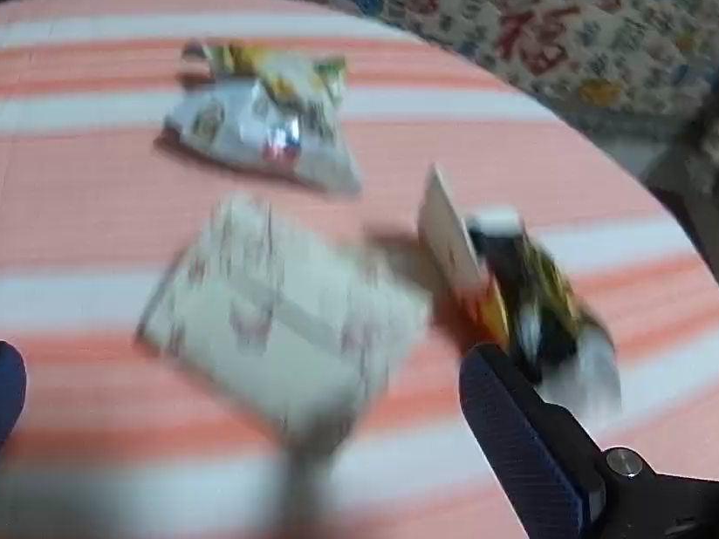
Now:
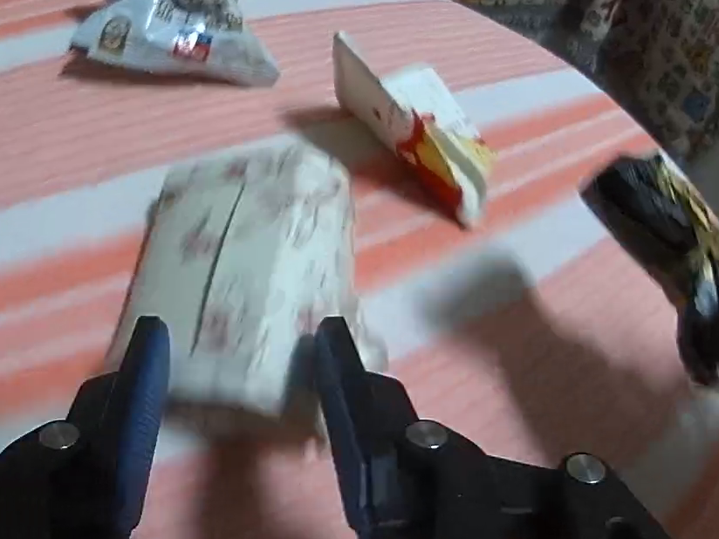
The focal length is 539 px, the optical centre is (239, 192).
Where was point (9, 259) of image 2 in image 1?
[63, 322]
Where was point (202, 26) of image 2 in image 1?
[296, 129]
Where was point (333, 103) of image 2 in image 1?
[412, 230]
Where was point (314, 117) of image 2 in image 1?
[390, 241]
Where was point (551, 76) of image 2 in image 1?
[645, 224]
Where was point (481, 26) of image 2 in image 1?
[587, 157]
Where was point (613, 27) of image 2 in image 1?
out of view
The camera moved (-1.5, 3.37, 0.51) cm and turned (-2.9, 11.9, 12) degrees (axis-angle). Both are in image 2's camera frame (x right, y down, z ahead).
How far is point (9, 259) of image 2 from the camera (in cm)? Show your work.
Match in image 1: (63, 322)
Lens distortion: too large to triangulate
Estimated depth ≈ 17.4 cm
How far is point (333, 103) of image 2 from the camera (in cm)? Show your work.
Match in image 1: (412, 230)
Lens distortion: small
With the camera's turn undone = (412, 230) rotated by (2.9, -11.9, -12) degrees = (296, 178)
Shift in y = 178 - 103 = 75 px
Pixels from centre = 178 - 192 = -14 px
Depth = (focal length · move down - pixels from centre · move ahead) / shift = (539 · 3.37 - (-14) · 0.51) / 75 = (1816.43 - (-7.14)) / 75 = 1823.57 / 75 = 24.3 cm
